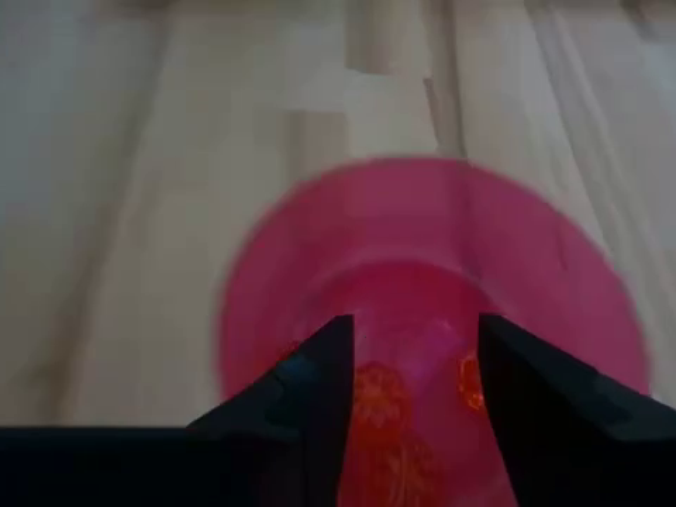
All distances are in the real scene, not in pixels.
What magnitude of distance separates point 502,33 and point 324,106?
0.440 feet

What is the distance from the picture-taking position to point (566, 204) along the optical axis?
8.34 inches

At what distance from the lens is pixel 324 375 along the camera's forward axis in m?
0.075

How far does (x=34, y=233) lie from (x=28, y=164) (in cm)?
3.9

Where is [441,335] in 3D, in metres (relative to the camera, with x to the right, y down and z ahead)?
(0.039, 0.031, 0.168)

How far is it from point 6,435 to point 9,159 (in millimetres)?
216

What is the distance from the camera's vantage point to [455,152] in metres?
0.225

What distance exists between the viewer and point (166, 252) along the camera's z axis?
7.45 inches

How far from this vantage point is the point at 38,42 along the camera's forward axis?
0.828 feet

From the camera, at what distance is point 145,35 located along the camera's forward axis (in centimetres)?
26.0

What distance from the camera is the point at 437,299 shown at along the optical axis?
0.574 ft

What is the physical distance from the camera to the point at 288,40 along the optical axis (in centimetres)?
26.5

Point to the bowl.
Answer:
[407, 254]

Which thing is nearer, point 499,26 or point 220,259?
point 220,259

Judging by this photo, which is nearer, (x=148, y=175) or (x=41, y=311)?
(x=41, y=311)

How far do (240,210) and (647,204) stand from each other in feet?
0.638

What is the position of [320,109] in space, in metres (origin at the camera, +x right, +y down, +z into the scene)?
(-0.009, -0.074, 0.237)

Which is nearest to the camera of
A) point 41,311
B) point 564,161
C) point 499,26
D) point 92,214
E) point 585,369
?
point 585,369
